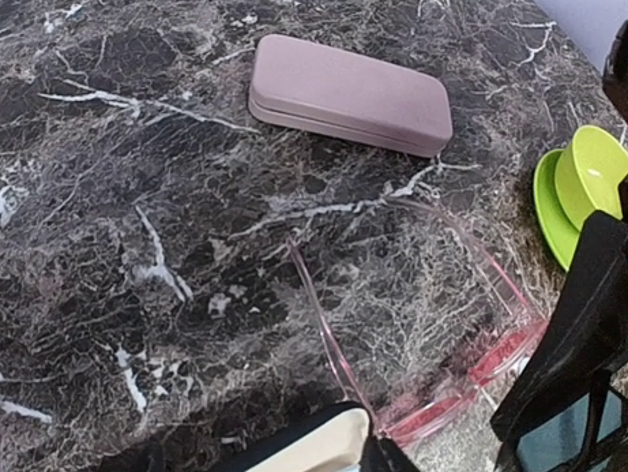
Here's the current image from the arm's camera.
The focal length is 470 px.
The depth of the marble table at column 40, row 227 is 10.3 in.
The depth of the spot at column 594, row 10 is 21.8 in.
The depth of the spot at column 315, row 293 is 11.9 in.
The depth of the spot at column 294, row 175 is 13.1 in.
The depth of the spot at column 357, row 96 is 13.5 in.
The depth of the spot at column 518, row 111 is 17.6 in.
